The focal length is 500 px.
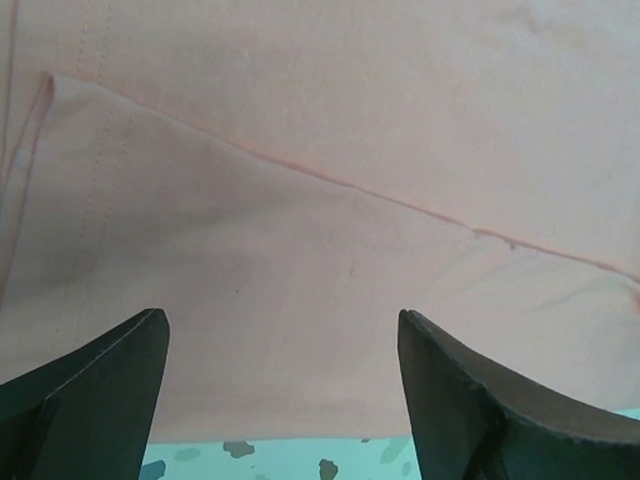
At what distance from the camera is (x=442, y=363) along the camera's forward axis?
0.333 feet

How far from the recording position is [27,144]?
0.15m

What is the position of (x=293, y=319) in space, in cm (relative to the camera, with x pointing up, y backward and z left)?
(-3.6, -22.3, 1.2)

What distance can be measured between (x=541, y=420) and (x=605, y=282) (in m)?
0.31

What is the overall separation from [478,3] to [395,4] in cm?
4.4

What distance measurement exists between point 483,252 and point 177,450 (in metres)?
0.18

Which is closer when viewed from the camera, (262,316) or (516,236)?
(262,316)

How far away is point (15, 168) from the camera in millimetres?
151

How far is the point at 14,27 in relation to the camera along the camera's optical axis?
139 mm

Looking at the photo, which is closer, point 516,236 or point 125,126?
point 125,126

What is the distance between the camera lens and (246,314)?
21.0 cm

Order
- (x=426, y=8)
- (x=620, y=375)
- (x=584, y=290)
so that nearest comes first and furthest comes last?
1. (x=426, y=8)
2. (x=584, y=290)
3. (x=620, y=375)

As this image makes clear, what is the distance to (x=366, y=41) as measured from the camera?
0.20 metres

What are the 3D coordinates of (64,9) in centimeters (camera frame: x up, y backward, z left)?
(6.9, -14.4, 7.6)

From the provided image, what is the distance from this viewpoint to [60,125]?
15.3 cm

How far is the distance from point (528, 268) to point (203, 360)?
195 millimetres

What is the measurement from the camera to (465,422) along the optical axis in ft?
0.29

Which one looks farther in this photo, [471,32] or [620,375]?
[620,375]

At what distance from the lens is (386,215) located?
22.8 cm

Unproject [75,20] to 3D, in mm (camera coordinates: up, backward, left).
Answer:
(66, -146, 74)

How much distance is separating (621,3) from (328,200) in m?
0.19

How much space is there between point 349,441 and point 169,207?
16.6 centimetres

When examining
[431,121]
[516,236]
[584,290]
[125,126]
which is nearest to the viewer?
[125,126]
